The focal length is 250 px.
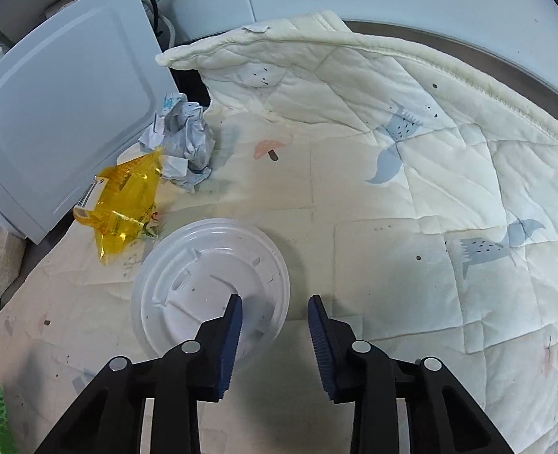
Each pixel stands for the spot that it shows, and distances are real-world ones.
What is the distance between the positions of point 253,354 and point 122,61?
327mm

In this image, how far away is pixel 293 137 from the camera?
20.4 cm

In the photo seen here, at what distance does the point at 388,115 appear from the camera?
0.146 m

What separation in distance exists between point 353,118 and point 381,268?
11.8cm

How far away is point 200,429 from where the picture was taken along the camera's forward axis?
0.091 metres

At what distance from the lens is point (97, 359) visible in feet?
0.393

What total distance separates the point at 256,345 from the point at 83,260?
19.4 centimetres

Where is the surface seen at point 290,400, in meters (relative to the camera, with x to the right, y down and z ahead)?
(0.006, 0.083, 0.097)

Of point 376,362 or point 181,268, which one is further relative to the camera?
point 181,268

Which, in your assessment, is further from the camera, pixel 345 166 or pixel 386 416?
pixel 345 166

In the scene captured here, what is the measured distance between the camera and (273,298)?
5.06 inches

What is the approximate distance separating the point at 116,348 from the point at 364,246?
0.177 meters

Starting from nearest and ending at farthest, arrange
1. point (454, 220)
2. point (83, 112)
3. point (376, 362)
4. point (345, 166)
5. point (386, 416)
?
1. point (386, 416)
2. point (376, 362)
3. point (454, 220)
4. point (345, 166)
5. point (83, 112)

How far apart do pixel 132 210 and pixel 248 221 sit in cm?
8.3

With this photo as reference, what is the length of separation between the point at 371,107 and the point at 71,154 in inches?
12.67

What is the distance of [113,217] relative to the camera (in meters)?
0.136

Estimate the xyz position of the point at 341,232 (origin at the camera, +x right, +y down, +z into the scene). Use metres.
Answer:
(0.039, 0.003, 0.151)

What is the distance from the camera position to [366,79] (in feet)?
0.410

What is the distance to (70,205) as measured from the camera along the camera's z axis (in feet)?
0.773

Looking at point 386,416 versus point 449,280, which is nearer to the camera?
point 386,416

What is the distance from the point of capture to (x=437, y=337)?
0.099 metres

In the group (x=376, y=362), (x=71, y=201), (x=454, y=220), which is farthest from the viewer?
(x=71, y=201)

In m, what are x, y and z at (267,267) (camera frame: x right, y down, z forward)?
(-0.006, 0.023, 0.138)
